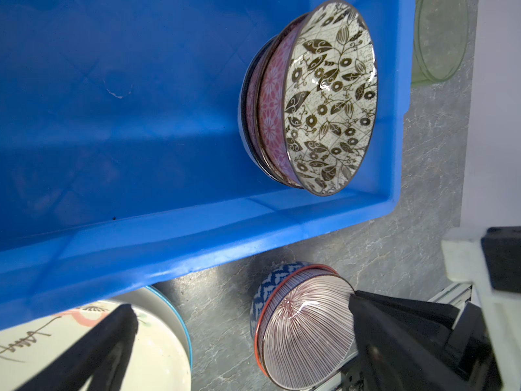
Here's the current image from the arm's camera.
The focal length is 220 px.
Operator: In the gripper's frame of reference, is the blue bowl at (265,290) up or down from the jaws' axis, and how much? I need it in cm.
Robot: 10.0 cm down.
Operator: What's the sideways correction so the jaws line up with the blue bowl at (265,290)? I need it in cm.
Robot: 2.8 cm to the right.
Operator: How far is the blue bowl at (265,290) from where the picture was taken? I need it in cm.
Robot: Approximately 22.7 cm.
